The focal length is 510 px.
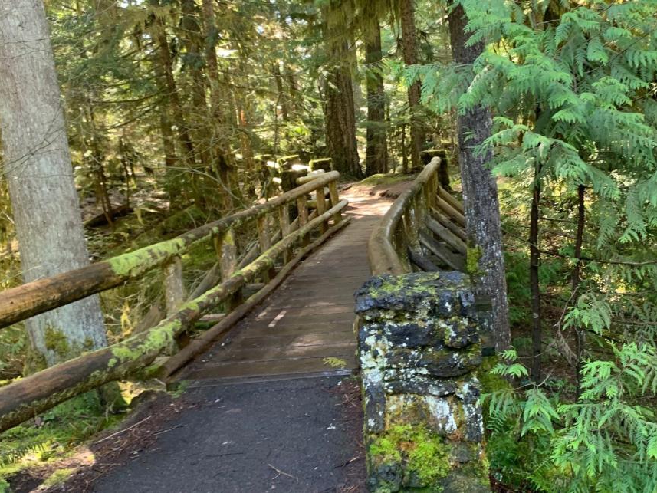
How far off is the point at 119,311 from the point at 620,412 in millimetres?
9505

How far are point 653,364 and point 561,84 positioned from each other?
68.0 inches

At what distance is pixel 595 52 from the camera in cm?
291

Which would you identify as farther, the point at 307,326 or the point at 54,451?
the point at 307,326

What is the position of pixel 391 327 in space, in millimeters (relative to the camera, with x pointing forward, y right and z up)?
(2811, 348, -448)

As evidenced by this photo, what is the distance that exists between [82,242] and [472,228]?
441 centimetres

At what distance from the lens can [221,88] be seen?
37.0ft

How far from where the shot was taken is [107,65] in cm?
1060

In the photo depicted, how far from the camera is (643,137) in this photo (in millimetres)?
2892

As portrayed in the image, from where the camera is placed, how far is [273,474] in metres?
3.16

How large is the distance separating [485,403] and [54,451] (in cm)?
311

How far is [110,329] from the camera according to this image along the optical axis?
10.4 m

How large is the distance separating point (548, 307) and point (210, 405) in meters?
7.73

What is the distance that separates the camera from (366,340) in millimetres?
2813

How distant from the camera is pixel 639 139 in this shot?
285 cm

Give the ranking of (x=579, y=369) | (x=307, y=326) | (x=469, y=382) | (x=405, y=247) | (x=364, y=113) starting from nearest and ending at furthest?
(x=469, y=382), (x=579, y=369), (x=307, y=326), (x=405, y=247), (x=364, y=113)

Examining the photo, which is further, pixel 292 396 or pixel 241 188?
pixel 241 188

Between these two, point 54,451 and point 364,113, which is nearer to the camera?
point 54,451

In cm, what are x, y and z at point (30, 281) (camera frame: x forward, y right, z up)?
(496, -284, -33)

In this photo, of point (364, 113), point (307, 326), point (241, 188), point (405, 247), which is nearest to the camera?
point (307, 326)

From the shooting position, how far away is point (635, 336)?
3454mm

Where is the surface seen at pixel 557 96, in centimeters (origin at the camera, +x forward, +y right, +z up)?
(280, 127, 83)

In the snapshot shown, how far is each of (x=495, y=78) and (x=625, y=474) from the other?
2.55 meters
